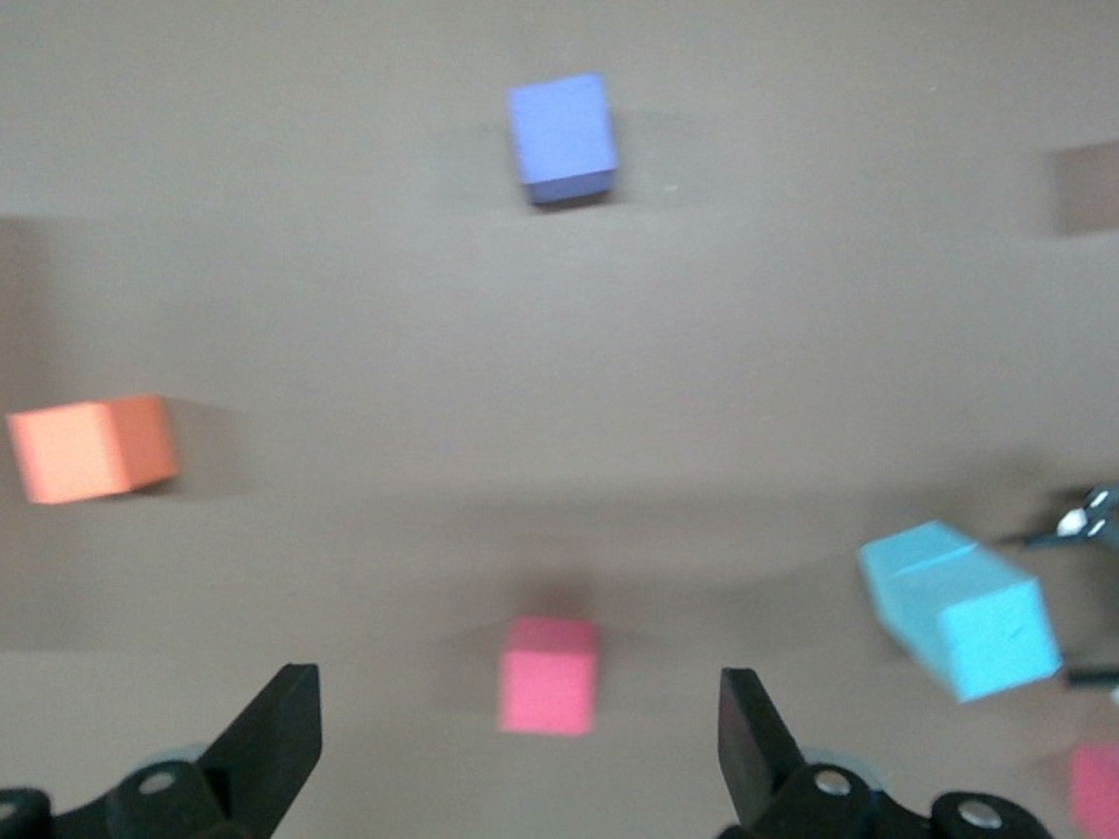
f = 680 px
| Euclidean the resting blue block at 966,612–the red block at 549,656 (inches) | 10.3 |
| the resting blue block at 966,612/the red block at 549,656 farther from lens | red block |
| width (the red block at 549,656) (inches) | 2.5 |
